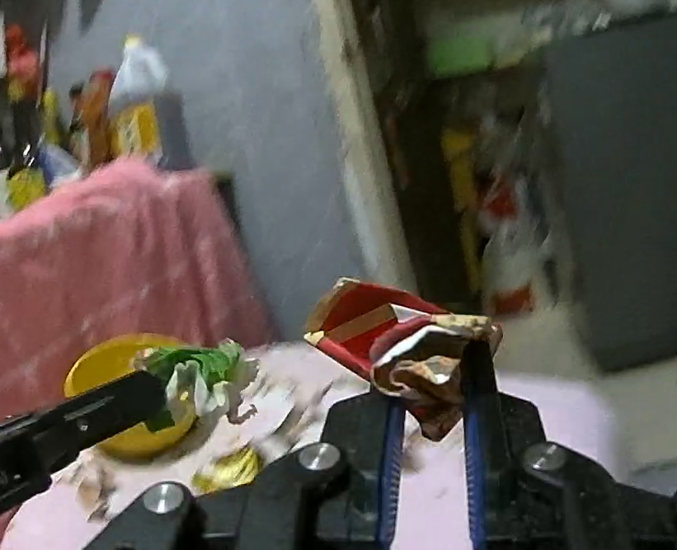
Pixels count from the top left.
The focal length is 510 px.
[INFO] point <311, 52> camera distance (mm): 770
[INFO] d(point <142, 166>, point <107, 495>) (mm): 453
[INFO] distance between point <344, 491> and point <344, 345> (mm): 45
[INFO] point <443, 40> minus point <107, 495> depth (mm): 1362
